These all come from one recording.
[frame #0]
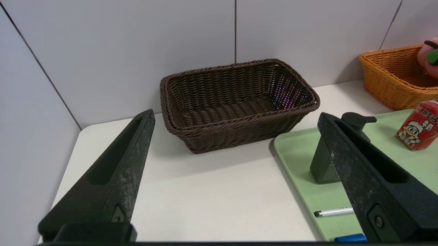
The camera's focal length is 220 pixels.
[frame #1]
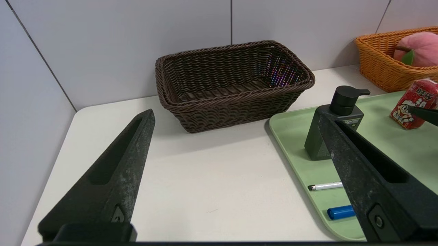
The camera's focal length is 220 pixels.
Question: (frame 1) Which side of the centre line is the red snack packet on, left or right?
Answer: Right

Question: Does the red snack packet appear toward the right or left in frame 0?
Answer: Right

